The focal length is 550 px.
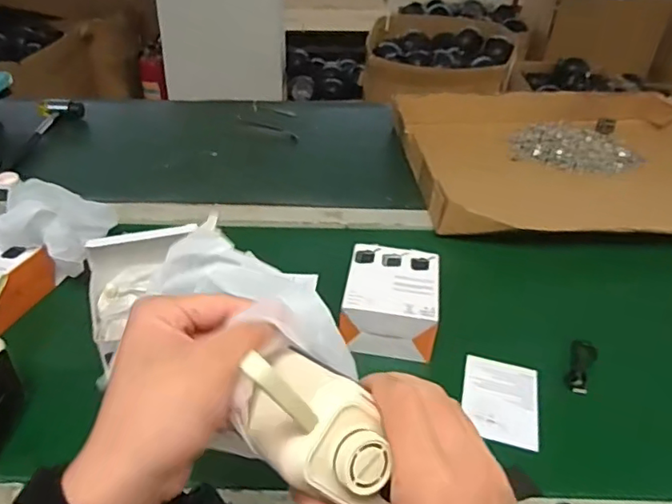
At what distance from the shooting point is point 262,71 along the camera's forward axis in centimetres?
252.5

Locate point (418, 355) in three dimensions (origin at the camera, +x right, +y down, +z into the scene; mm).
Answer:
(86, 109, 588)

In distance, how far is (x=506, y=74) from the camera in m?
1.89

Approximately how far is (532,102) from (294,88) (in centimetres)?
159.1

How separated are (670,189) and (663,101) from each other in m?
0.29

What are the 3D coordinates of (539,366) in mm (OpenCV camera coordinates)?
(215, 121, 599)

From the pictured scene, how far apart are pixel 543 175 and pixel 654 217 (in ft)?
0.57

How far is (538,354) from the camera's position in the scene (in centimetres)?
61.7

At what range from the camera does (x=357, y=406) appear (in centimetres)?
25.0

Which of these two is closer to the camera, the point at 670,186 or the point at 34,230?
the point at 34,230

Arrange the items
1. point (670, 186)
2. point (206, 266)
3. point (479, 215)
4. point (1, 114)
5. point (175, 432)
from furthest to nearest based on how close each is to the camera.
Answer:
point (1, 114)
point (670, 186)
point (479, 215)
point (206, 266)
point (175, 432)

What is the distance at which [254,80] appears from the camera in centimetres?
252.7

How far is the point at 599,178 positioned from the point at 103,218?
76.9 cm

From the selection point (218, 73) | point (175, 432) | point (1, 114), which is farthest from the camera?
point (218, 73)

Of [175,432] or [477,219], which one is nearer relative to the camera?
[175,432]

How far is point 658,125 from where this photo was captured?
3.533 feet

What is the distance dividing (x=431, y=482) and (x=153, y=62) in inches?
103.24

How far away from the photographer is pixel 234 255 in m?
0.34

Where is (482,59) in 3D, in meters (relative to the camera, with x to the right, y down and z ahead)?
(0.520, -0.689, 1.990)

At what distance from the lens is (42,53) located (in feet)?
6.63

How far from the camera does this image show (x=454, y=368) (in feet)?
1.94

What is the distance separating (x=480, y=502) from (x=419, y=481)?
0.093 ft

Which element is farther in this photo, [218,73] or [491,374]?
[218,73]
